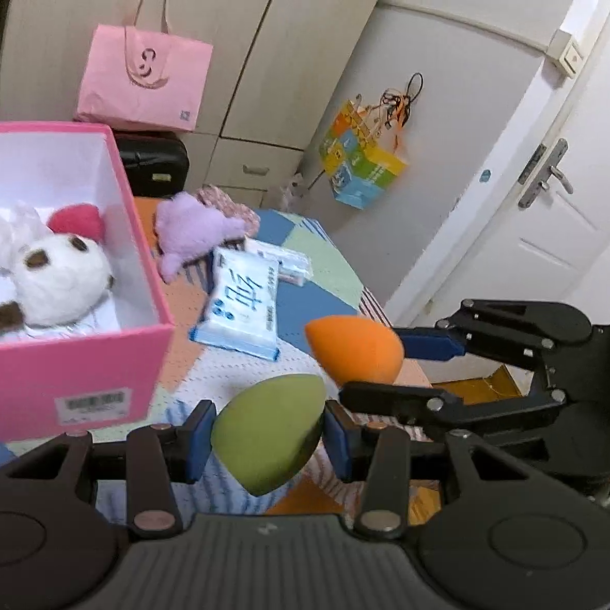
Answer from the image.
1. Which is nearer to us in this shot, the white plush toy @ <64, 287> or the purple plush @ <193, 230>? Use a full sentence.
When the white plush toy @ <64, 287> and the purple plush @ <193, 230> are compared by distance to the camera, the closer is the white plush toy.
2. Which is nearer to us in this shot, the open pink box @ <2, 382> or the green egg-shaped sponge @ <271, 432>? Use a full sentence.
When the open pink box @ <2, 382> and the green egg-shaped sponge @ <271, 432> are compared by distance to the camera, the closer is the green egg-shaped sponge.
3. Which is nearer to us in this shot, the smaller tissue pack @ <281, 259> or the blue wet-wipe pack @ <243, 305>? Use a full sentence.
When the smaller tissue pack @ <281, 259> and the blue wet-wipe pack @ <243, 305> are compared by distance to the camera, the closer is the blue wet-wipe pack.
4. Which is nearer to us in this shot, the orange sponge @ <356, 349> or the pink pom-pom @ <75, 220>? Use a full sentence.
When the orange sponge @ <356, 349> and the pink pom-pom @ <75, 220> are compared by distance to the camera, the closer is the orange sponge.
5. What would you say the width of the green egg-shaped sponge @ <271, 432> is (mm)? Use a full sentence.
The real-world width of the green egg-shaped sponge @ <271, 432> is close to 36 mm.
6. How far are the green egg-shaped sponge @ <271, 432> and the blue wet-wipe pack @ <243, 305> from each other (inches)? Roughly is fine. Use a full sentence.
The straight-line distance between the green egg-shaped sponge @ <271, 432> and the blue wet-wipe pack @ <243, 305> is 10 in.
